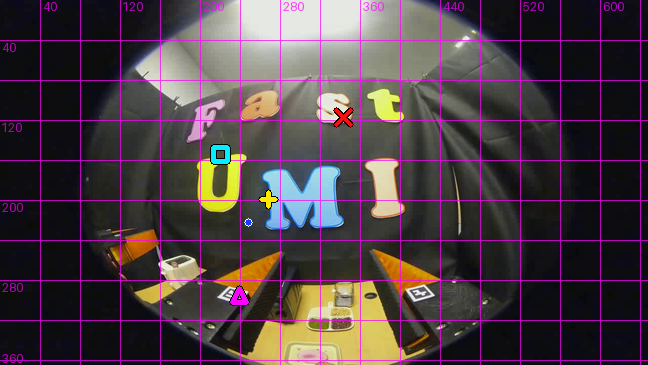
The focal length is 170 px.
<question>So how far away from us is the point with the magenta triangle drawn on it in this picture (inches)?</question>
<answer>2.5 inches</answer>
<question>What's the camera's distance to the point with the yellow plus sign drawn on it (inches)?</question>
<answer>30.9 inches</answer>
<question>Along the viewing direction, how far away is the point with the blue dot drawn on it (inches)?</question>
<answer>30.2 inches</answer>
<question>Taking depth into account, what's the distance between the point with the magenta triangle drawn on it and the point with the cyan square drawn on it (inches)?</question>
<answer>38.4 inches</answer>
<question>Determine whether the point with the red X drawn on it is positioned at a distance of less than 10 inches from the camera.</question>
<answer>no</answer>
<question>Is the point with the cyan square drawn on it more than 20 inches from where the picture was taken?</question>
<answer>yes</answer>
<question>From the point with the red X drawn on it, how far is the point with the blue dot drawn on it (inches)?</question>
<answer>33.3 inches</answer>
